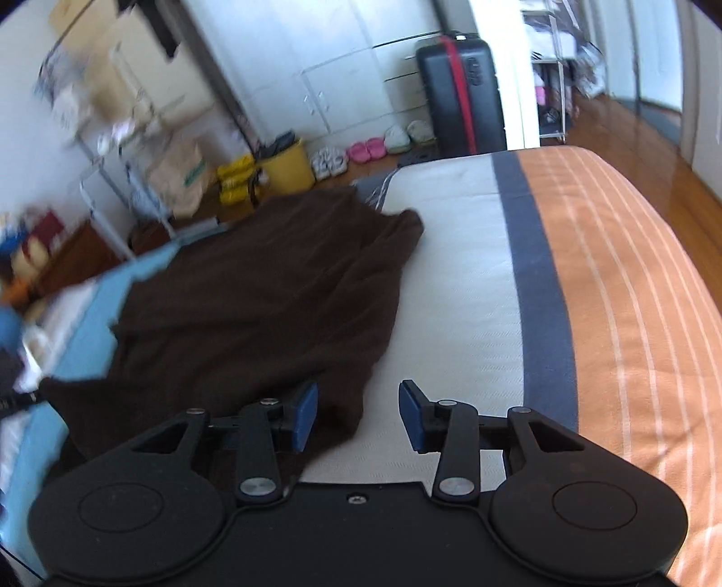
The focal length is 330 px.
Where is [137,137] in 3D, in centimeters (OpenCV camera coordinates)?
(-126.5, -103.2, 147.5)

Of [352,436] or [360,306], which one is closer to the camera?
[352,436]

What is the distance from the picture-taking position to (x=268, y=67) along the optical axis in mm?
1295

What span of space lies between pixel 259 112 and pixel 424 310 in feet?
5.525

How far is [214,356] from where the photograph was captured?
0.289 m

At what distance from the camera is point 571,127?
3.852ft

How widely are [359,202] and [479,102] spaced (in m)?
0.706

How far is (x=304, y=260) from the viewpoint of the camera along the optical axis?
0.341 m

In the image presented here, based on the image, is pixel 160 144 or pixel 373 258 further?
pixel 160 144

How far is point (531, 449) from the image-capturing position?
0.067 meters

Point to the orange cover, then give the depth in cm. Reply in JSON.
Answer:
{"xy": [622, 289], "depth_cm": 20.8}

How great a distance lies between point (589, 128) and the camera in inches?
49.41

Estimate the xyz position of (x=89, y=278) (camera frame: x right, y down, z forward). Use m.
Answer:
(-1.190, -0.161, 1.166)

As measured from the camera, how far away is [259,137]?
1574 mm

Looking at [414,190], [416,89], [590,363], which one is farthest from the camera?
[416,89]

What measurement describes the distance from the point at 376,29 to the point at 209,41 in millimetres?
819

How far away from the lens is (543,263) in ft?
0.822

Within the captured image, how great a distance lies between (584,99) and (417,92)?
1.243m
